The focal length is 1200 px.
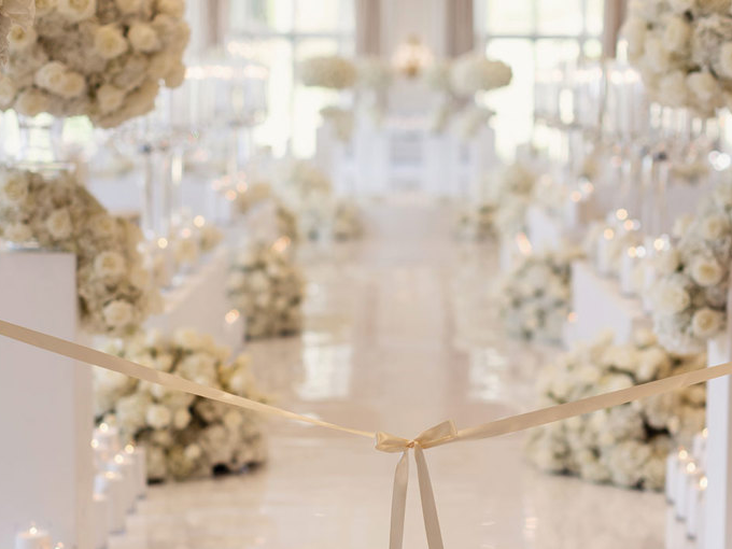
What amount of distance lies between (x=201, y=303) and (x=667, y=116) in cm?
260

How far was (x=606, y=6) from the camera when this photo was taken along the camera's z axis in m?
18.9

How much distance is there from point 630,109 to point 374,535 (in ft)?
10.3

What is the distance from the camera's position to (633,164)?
6880 millimetres

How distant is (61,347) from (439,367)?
415 centimetres

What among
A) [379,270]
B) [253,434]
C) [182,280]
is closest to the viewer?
[253,434]

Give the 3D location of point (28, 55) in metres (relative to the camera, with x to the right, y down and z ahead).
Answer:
(-1.02, -0.66, 3.66)

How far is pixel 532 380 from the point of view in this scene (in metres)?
6.56

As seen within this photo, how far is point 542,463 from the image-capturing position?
15.7 ft

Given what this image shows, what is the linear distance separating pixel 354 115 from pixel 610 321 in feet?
33.9

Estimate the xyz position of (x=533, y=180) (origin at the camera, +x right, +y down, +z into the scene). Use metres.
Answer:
(1.81, -1.02, 13.01)

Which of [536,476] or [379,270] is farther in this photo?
[379,270]

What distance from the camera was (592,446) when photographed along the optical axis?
4736 mm

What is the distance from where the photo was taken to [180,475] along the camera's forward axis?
187 inches

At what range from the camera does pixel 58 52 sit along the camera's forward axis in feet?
12.1

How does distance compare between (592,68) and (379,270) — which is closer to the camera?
(592,68)

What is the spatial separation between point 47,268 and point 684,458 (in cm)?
229

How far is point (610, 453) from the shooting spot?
15.3ft

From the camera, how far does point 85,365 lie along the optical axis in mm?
3684

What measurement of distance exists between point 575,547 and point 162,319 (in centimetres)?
232

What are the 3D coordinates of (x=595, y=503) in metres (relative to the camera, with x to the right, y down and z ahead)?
(0.85, 0.85, 4.45)

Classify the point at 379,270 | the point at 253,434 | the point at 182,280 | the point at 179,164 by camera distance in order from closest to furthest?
the point at 253,434
the point at 182,280
the point at 179,164
the point at 379,270

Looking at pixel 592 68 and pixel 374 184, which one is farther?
pixel 374 184
